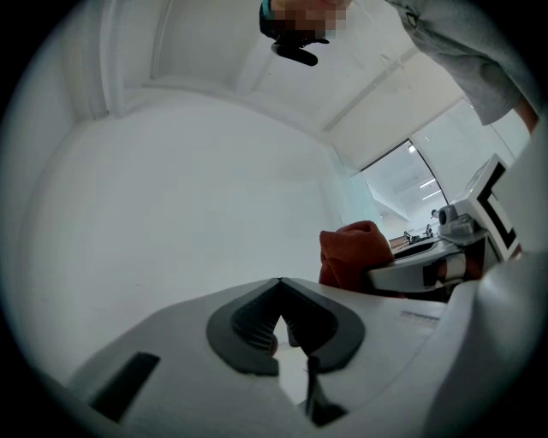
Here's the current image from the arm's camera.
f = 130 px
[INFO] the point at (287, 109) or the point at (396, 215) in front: The point at (287, 109).
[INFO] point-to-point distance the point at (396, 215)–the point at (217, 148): 4.20 m.
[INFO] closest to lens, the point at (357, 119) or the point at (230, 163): The point at (230, 163).
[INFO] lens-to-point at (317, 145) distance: 1.27 m.
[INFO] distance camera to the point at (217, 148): 0.66 m.
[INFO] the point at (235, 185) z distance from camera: 0.65 m.
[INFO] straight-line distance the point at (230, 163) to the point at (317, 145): 1.04 m.
